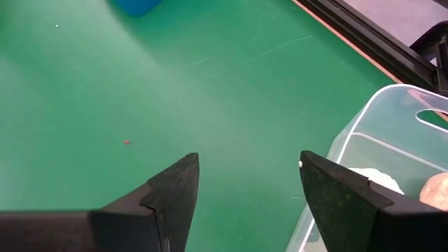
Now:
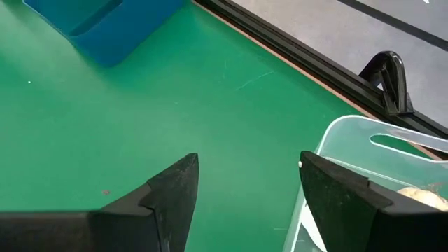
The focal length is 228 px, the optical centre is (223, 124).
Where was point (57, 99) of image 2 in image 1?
[83, 46]
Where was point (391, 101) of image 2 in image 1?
[444, 79]
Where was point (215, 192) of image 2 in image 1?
[235, 155]
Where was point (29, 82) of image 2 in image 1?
[56, 27]
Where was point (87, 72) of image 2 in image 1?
[114, 21]
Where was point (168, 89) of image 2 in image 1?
[196, 45]
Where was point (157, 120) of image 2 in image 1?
[182, 76]
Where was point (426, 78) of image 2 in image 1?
out of view
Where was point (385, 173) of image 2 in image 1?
[422, 157]
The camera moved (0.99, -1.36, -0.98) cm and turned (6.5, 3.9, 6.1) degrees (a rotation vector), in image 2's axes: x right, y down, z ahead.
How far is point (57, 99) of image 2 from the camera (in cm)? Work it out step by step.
In image 1: (83, 46)
Lens distortion: small
With the camera's turn undone = (83, 46) rotated by (-6.5, -3.9, -6.1) degrees = (59, 87)
Disparity in y = 87 - 99 = -12 px
Pixels from centre = 87 - 124 = -37 px
Depth = (focal length * move down - pixels from centre * move ahead) / disparity = (228 * (-1.36) - (-37) * (-0.98)) / (-12) = (-310.08 - 36.26) / (-12) = -346.34 / (-12) = 28.9 cm
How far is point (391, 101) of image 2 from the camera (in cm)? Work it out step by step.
In image 1: (444, 79)
Lens distortion: small
With the camera's turn undone = (444, 79) rotated by (-6.5, -3.9, -6.1) degrees = (408, 87)
Disparity in x = 408 - 391 = 17 px
Pixels from centre = 408 - 223 = 185 px
Depth = (focal length * move right - pixels from centre * move ahead) / disparity = (228 * 0.99 - 185 * (-0.98)) / 17 = (225.72 - (-181.3)) / 17 = 407.02 / 17 = 23.9 cm
